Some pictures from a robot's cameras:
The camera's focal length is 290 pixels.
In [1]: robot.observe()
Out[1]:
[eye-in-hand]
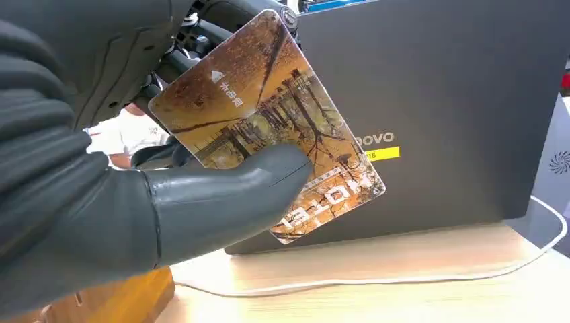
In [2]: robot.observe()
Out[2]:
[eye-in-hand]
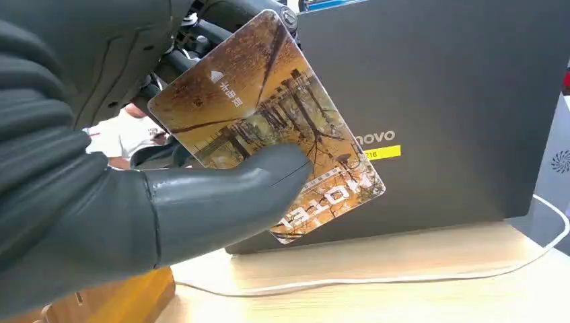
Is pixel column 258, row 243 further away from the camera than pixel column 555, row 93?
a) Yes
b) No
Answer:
a) Yes
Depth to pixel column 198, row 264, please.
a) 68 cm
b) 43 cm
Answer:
b) 43 cm
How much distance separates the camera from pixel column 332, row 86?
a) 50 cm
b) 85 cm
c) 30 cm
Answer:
c) 30 cm
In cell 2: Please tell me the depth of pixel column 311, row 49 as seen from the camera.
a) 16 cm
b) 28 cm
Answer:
b) 28 cm
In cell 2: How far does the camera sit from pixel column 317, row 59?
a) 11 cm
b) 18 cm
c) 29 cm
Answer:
c) 29 cm
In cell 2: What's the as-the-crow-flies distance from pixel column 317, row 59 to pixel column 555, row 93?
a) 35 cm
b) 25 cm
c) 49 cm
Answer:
b) 25 cm
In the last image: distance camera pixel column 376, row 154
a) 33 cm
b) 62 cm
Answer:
a) 33 cm
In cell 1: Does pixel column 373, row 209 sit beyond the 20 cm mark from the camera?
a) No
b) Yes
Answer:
b) Yes
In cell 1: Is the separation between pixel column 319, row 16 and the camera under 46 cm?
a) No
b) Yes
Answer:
b) Yes
